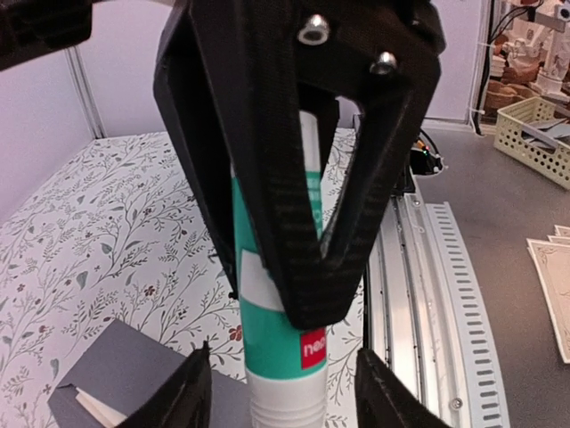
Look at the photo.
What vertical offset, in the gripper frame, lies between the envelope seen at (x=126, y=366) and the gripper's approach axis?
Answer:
Moving 0.153 m down aligns it.
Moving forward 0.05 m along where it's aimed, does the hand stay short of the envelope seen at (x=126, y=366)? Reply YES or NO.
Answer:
YES
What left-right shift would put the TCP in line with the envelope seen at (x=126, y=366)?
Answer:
0.152 m left to line up with the envelope seen at (x=126, y=366).
